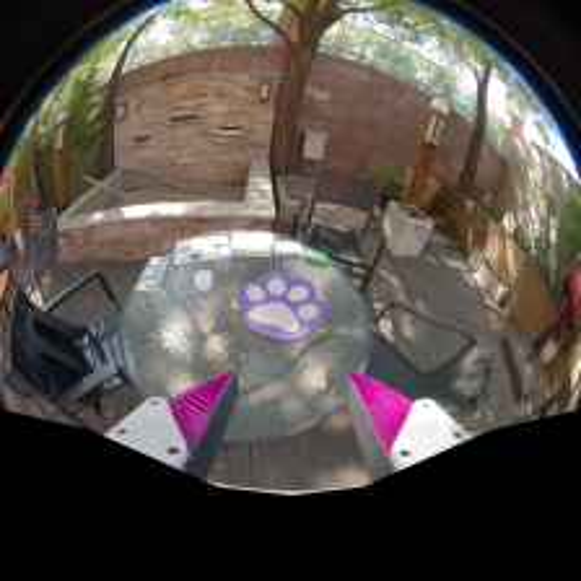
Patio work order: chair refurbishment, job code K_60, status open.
1. Say whether the spot at pixel x=385, y=211 sits closer to the lens than the spot at pixel x=133, y=379 does. (Y/N)
N
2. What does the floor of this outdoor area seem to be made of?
The floor seems to be made of wooden planks.
3. The white planter located at x=408, y=224 — depth (mm)?
2114 millimetres
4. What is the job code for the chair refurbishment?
K_60
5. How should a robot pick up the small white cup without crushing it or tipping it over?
Grip its sides gently, keeping it upright
6. Taking depth into account, what's the distance between the brick wall located at x=195, y=118 and the white planter located at x=408, y=224 (mm)?
3098 millimetres
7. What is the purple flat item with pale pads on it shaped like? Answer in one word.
Paw
